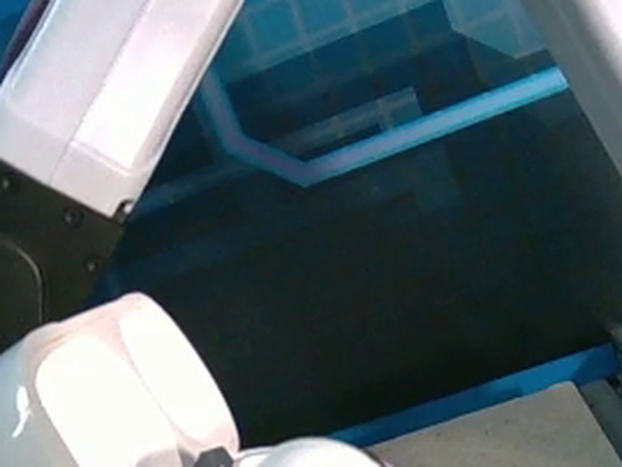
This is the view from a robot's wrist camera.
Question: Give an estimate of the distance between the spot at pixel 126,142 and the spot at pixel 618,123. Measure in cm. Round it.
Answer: 19 centimeters

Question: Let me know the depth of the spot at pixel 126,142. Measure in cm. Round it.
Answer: 30 centimeters

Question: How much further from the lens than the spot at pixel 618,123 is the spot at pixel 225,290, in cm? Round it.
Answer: 38 centimeters

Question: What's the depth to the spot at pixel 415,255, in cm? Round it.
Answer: 73 centimeters

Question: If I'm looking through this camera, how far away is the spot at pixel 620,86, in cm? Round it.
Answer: 35 centimeters

